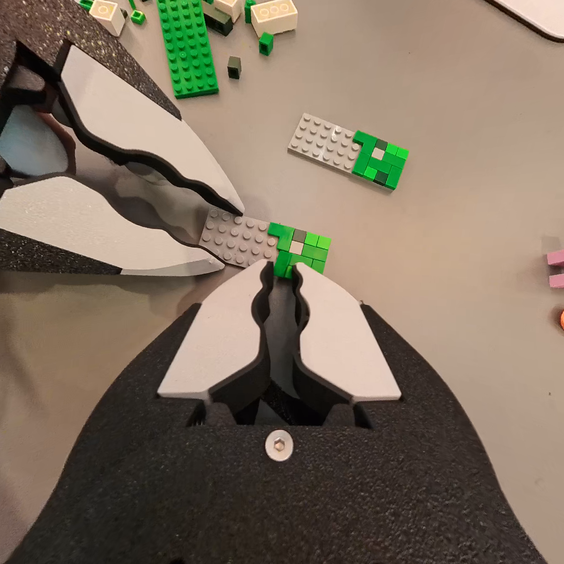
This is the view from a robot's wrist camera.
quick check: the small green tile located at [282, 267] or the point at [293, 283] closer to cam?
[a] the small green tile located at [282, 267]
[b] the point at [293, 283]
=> [b] the point at [293, 283]
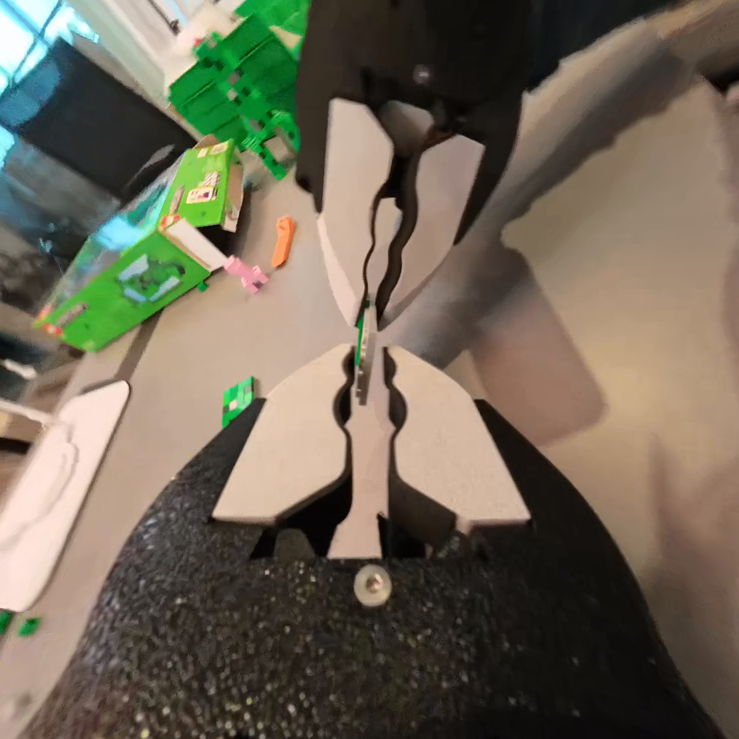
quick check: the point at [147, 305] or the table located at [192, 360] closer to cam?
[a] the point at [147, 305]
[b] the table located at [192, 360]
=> [b] the table located at [192, 360]
